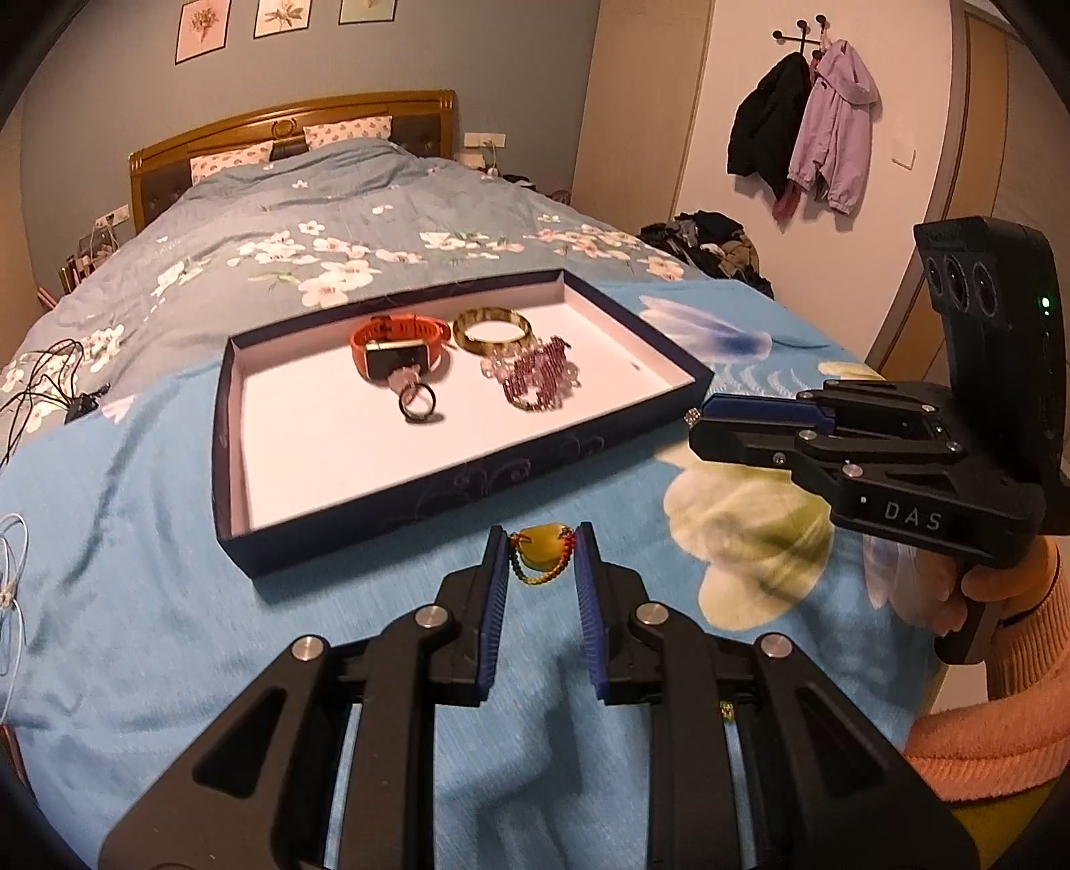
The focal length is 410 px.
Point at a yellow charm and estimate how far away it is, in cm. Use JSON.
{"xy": [540, 545], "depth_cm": 12.3}
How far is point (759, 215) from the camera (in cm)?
140.2
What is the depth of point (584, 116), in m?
2.04
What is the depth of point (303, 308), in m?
0.43
